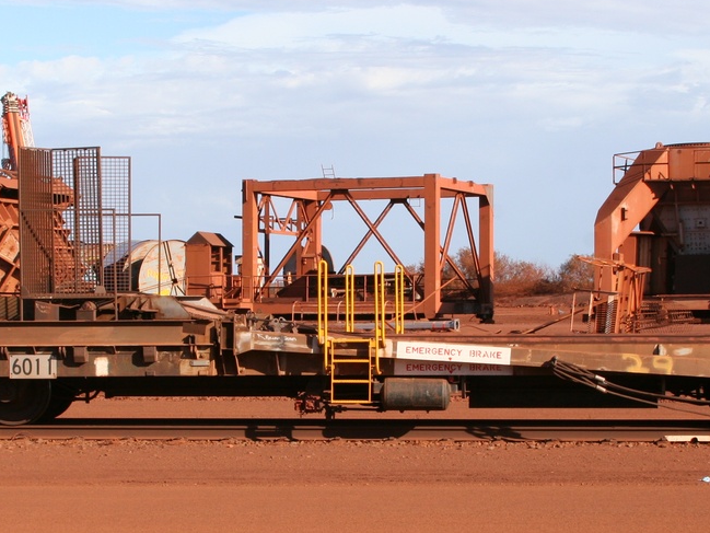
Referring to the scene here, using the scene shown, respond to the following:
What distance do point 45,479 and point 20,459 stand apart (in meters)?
1.39

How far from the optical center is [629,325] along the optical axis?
87.5 ft

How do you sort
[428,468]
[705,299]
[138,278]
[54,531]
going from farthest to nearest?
[705,299], [138,278], [428,468], [54,531]

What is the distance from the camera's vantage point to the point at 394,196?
89.9ft

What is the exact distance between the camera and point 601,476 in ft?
36.1

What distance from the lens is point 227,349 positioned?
1369 cm

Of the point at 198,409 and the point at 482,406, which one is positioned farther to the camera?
the point at 198,409

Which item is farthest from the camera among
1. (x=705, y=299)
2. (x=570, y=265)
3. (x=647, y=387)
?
(x=570, y=265)

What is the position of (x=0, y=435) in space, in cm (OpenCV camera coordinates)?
(-414, 196, 1397)

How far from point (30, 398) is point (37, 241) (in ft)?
6.39

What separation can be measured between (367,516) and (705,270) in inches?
1139

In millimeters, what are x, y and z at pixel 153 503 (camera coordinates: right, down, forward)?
(-1590, 1873, 9429)

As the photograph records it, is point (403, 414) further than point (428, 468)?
Yes

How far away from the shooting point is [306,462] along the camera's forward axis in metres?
12.0

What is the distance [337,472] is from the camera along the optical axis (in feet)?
37.3

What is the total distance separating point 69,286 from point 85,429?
1.71 m

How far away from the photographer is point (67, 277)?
14.4 meters

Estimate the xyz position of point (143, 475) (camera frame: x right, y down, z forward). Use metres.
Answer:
(-1.98, 1.96, 11.24)

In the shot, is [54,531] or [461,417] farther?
[461,417]

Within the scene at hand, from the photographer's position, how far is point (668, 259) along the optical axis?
121ft

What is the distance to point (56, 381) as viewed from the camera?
14672 mm

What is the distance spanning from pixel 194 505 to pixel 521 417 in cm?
761

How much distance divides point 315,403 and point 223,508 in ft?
16.1
